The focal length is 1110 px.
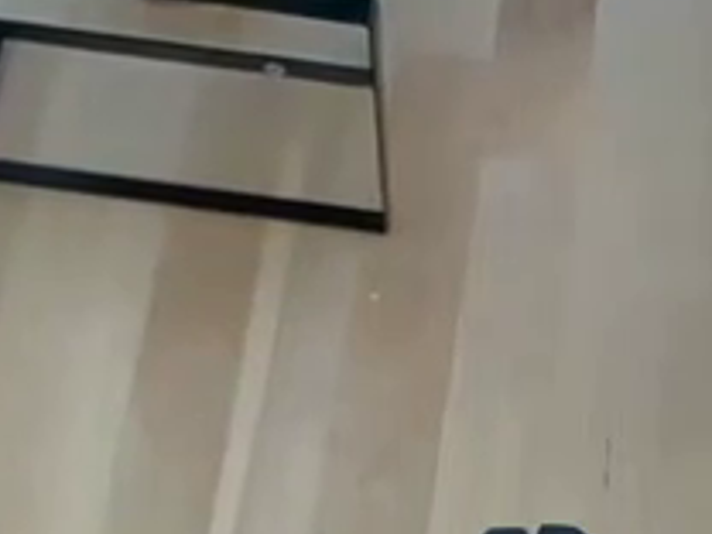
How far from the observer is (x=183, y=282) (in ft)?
1.711

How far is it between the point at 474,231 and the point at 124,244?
0.537ft

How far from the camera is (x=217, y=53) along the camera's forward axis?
1.300 ft

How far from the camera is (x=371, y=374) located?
1.644 feet

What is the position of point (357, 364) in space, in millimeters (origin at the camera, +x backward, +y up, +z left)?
(-503, -45, -2)

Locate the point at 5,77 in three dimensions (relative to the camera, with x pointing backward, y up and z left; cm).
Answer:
(-56.4, 9.1, 17.0)

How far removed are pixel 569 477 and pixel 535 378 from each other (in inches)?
1.87

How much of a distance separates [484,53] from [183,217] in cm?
16.7

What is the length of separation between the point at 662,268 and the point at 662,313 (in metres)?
0.022

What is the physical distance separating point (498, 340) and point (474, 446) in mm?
51

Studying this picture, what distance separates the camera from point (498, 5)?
1.850ft

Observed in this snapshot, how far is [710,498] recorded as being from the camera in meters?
0.473

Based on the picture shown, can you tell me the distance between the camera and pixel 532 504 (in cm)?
47.6

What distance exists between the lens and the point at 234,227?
0.530 meters

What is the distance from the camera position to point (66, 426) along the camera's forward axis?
500 millimetres

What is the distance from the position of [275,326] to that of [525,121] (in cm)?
15.6

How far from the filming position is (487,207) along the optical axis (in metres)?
0.527

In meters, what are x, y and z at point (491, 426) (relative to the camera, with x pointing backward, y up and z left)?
(-0.490, -0.071, -0.061)
